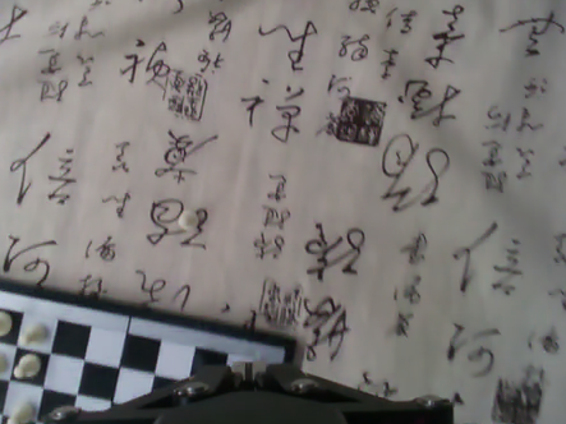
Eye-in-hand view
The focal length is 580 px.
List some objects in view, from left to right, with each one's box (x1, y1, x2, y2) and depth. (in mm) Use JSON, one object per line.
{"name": "white chess piece", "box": [14, 354, 41, 379], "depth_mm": 369}
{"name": "white chess piece", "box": [18, 324, 47, 346], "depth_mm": 370}
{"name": "white chess piece", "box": [178, 209, 199, 231], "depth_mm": 390}

